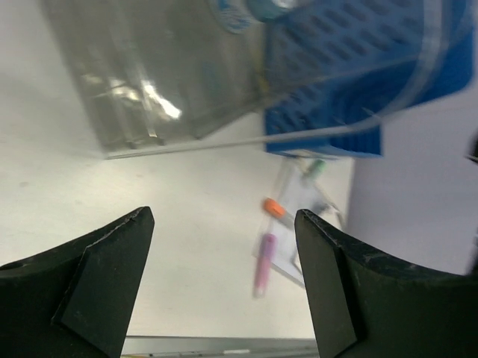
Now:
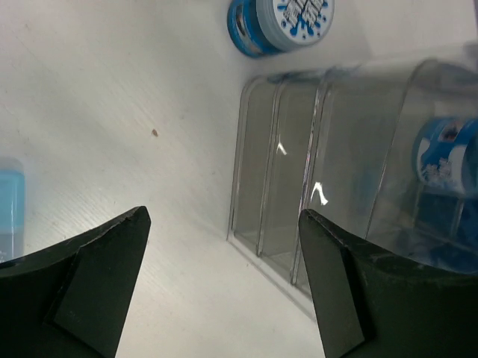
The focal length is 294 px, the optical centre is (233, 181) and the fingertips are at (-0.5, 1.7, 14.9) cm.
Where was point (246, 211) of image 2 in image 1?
[108, 121]
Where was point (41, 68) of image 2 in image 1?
out of view
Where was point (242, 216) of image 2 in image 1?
[107, 129]
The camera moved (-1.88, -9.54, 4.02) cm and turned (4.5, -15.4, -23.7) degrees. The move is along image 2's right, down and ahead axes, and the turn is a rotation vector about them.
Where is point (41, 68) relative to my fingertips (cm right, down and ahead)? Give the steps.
In image 1: out of view, so can't triangulate
Estimated depth ≈ 21.5 cm
Right of the camera ≈ -14.2 cm
Down from the camera ≈ -8.4 cm
Offset = (right, down, depth) − fingertips = (-14.2, -8.4, 21.5) − (-0.5, 1.7, 14.9) = (-13.7, -10.1, 6.6) cm
Between the fingers? no
